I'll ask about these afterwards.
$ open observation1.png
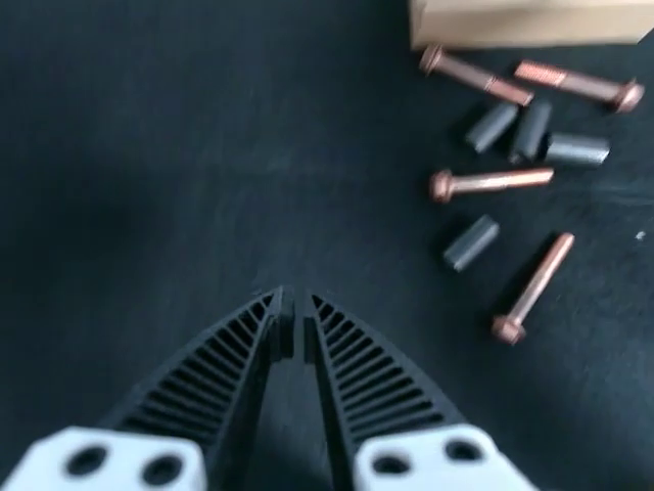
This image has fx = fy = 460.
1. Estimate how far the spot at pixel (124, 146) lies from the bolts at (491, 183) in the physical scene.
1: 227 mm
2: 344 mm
1: 227 mm
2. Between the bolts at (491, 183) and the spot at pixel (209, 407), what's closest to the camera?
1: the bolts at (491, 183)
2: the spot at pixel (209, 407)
2: the spot at pixel (209, 407)
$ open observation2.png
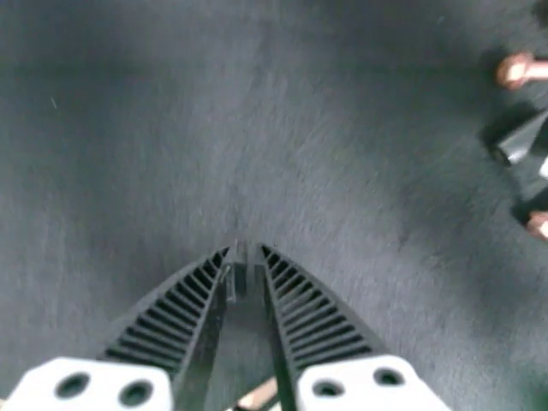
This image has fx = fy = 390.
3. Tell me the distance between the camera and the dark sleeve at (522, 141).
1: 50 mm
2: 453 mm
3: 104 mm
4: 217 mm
4: 217 mm
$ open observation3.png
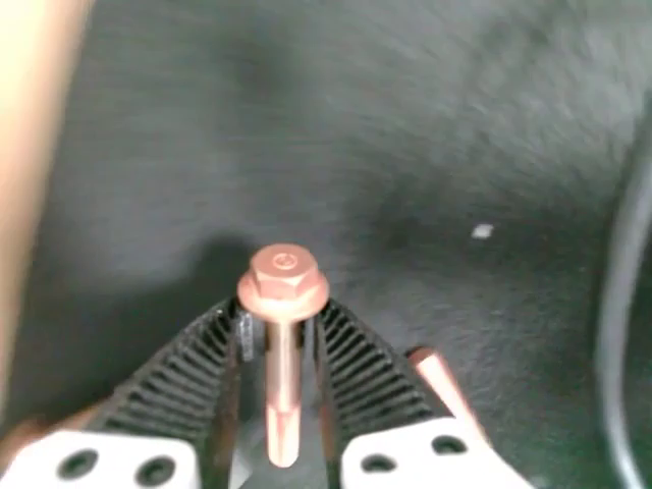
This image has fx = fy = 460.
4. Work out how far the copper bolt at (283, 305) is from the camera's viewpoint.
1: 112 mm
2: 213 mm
1: 112 mm
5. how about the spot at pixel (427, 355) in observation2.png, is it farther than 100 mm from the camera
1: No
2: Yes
2: Yes
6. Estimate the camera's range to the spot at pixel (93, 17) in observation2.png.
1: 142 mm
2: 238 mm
2: 238 mm
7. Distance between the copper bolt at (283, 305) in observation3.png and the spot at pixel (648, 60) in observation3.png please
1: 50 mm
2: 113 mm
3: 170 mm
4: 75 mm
2: 113 mm
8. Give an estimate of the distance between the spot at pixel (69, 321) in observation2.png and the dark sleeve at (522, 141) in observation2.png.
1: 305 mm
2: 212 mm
1: 305 mm
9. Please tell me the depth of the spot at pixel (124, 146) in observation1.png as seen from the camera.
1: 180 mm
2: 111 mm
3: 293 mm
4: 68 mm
3: 293 mm
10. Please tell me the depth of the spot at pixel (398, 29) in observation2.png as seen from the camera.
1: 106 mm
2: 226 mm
2: 226 mm
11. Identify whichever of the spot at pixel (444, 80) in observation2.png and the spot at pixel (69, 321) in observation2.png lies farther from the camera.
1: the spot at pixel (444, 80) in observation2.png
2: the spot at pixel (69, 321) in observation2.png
2: the spot at pixel (69, 321) in observation2.png
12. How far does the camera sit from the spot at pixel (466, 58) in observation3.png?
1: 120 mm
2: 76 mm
1: 120 mm
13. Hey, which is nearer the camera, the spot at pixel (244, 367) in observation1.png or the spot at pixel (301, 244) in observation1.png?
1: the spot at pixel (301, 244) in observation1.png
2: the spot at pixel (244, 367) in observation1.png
2: the spot at pixel (244, 367) in observation1.png
